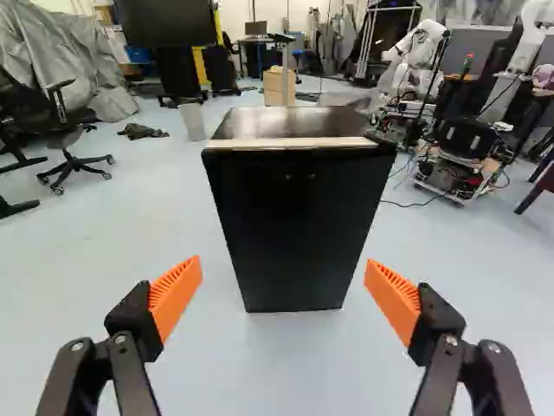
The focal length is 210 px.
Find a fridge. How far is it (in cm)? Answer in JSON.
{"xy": [299, 225], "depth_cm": 62.9}
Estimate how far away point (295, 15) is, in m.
6.664
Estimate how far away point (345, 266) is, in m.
0.771
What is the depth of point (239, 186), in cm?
53.5
